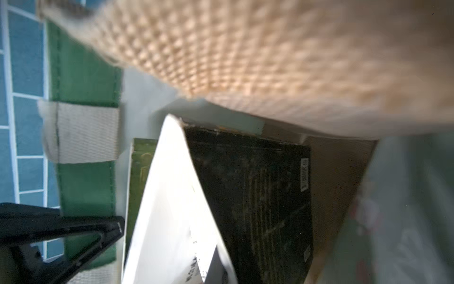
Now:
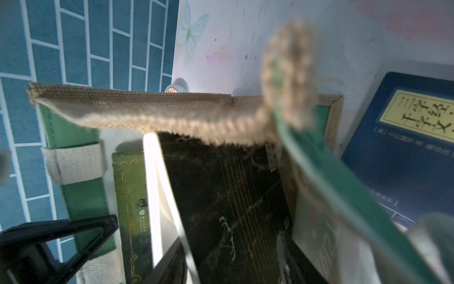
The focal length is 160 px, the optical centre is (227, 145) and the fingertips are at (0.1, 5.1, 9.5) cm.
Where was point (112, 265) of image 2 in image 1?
[106, 280]
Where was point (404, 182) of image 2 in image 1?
out of view
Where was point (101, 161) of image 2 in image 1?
[117, 136]
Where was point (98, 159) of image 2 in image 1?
[113, 132]
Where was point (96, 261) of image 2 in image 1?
[87, 275]
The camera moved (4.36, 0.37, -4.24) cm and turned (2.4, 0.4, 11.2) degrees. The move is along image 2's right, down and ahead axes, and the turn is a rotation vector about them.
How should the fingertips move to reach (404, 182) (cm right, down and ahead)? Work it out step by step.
Match in image 1: out of view, so can't triangulate
Depth by eye ≈ 15.8 cm
Right of the camera ≈ 17.6 cm
Down from the camera ≈ 3.4 cm
Offset = (right, down, depth) - fingertips = (17.6, 3.4, 15.8) - (0.1, 5.1, 9.5) = (17.5, -1.7, 6.3) cm
Between the fingers? no
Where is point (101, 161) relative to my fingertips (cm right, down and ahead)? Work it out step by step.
Match in image 1: (117, 136)
Lens distortion: small
Without the rotation = (117, 136) rotated by (-2.4, -0.4, -11.2) degrees = (116, 164)
Disparity in x = 116 - 101 = 15 px
Pixels from centre = 116 - 227 = -111 px
Depth = (focal length · move right - pixels from centre · move ahead) / disparity = (160 · 4.36 - (-111) · (-4.24)) / 15 = (697.6 - 470.64) / 15 = 226.96 / 15 = 15.1 cm
Right of the camera ≈ -12.0 cm
Down from the camera ≈ 1.4 cm
Offset = (right, down, depth) - fingertips = (-12.0, 1.4, 15.1) - (0.1, 5.1, 9.5) = (-12.1, -3.7, 5.6) cm
Between the fingers? no
